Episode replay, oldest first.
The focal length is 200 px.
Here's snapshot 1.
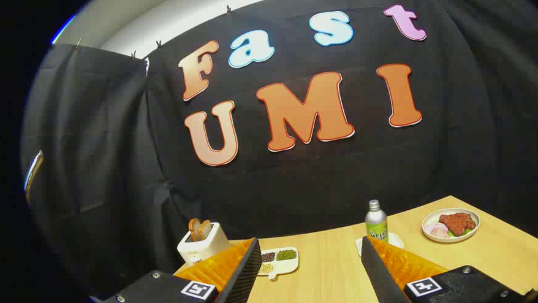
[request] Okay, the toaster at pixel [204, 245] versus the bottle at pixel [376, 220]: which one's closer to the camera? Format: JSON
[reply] {"value": "bottle"}
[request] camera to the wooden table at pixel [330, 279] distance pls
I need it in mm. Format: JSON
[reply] {"value_mm": 401}
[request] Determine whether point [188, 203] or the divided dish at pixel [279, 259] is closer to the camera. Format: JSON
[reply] {"value": "divided dish at pixel [279, 259]"}
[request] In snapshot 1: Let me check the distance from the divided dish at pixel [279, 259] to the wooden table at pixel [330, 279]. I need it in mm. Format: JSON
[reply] {"value_mm": 191}
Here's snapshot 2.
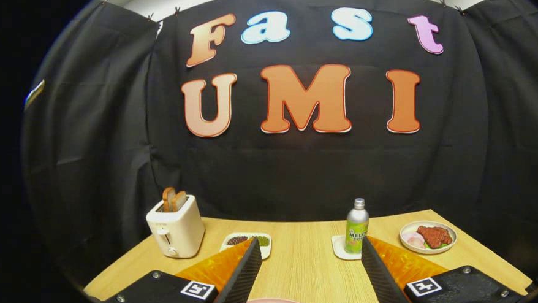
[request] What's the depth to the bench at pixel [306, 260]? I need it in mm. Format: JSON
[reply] {"value_mm": 464}
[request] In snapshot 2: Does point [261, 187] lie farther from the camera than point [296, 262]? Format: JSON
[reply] {"value": true}
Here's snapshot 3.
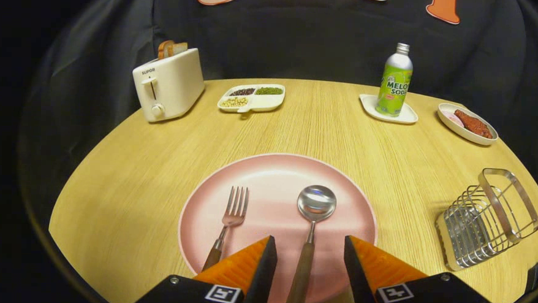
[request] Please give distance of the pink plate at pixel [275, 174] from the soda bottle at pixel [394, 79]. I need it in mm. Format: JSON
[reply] {"value_mm": 320}
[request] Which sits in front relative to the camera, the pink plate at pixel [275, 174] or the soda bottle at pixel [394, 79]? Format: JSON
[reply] {"value": "pink plate"}
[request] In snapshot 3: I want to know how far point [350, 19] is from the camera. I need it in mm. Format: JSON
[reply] {"value_mm": 487}
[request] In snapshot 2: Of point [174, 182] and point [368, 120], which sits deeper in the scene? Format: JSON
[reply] {"value": "point [174, 182]"}
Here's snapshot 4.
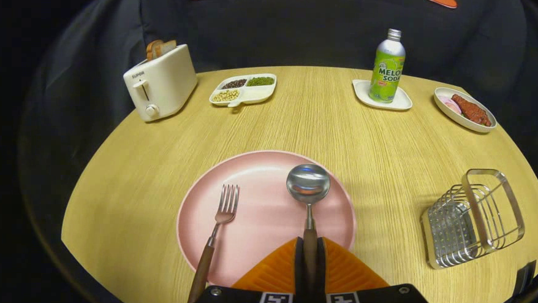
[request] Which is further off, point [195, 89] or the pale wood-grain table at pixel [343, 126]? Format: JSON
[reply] {"value": "point [195, 89]"}
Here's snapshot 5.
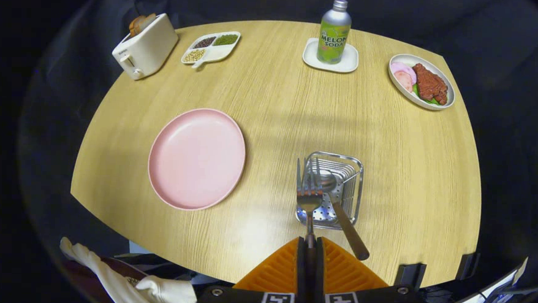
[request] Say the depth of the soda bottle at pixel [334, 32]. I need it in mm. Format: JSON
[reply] {"value_mm": 314}
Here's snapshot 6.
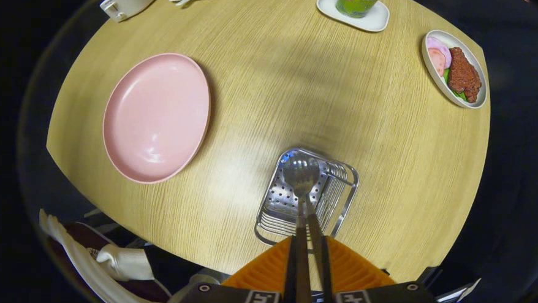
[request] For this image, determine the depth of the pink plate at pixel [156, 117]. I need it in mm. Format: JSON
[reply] {"value_mm": 267}
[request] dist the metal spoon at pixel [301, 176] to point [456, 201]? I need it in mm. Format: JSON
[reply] {"value_mm": 319}
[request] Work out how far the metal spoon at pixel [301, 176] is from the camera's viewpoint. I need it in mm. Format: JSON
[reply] {"value_mm": 242}
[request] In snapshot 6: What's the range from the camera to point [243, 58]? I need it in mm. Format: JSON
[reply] {"value_mm": 268}
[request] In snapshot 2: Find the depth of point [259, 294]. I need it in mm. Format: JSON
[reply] {"value_mm": 344}
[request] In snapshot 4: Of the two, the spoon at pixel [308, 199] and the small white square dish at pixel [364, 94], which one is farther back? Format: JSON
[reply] {"value": "small white square dish"}
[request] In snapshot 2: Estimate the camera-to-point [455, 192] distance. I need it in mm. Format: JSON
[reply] {"value_mm": 633}
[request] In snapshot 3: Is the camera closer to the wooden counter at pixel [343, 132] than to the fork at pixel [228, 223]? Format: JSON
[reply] {"value": false}
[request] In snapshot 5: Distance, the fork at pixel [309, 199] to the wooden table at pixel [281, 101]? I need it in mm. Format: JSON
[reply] {"value_mm": 279}
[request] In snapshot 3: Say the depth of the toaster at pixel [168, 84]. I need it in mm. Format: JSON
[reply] {"value_mm": 371}
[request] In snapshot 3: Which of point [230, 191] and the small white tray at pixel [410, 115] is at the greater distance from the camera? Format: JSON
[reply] {"value": "small white tray at pixel [410, 115]"}
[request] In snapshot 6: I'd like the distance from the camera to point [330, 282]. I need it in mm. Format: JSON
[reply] {"value_mm": 73}
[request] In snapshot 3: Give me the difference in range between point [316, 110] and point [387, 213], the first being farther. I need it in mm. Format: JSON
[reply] {"value_mm": 224}
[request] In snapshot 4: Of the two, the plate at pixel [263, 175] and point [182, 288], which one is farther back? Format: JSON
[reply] {"value": "plate at pixel [263, 175]"}
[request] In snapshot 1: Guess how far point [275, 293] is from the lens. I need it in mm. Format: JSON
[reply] {"value_mm": 396}
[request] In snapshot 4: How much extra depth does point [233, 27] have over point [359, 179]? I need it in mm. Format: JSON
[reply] {"value_mm": 351}
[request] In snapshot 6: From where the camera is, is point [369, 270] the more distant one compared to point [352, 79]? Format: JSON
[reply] {"value": false}
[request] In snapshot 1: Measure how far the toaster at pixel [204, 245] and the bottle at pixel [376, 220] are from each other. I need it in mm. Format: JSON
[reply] {"value_mm": 471}
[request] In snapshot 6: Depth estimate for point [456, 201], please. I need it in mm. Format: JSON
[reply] {"value_mm": 245}
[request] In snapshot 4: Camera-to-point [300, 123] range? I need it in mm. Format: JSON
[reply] {"value_mm": 355}
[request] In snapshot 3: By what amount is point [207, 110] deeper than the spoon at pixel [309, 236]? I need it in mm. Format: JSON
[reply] {"value_mm": 281}
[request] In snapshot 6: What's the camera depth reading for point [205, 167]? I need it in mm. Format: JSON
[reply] {"value_mm": 269}
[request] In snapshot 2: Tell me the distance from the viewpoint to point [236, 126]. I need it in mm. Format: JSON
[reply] {"value_mm": 826}
